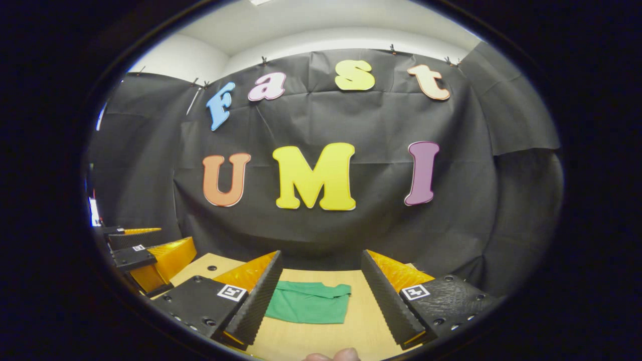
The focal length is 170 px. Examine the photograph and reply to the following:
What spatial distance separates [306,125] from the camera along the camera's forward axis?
0.64 m

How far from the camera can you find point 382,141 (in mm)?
596

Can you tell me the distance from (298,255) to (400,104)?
921 millimetres

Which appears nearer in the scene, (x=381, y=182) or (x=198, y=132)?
(x=381, y=182)

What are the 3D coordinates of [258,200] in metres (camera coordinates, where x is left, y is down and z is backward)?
(0.271, 0.023, -0.721)

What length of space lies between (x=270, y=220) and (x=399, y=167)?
60.8 cm

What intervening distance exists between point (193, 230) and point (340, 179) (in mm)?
957

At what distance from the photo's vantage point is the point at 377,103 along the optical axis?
1.909 feet

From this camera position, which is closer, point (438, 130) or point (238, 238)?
point (438, 130)

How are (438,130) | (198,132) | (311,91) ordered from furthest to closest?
(198,132), (311,91), (438,130)

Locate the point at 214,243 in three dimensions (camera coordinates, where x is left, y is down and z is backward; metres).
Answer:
(0.625, 0.324, -0.817)

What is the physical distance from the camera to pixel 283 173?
684 mm

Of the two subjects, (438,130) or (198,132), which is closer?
(438,130)

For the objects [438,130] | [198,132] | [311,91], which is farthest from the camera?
[198,132]

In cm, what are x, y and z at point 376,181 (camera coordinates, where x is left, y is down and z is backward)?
(-22.7, -6.6, -61.3)

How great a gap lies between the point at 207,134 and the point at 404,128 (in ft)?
3.37

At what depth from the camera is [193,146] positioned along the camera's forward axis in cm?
74.4

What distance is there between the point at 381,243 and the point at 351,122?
0.60 m

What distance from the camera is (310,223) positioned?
2.249ft

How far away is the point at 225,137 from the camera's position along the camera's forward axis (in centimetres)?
74.5

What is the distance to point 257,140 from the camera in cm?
70.9

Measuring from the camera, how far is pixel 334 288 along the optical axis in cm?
55.6

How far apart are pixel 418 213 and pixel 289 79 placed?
3.104 ft
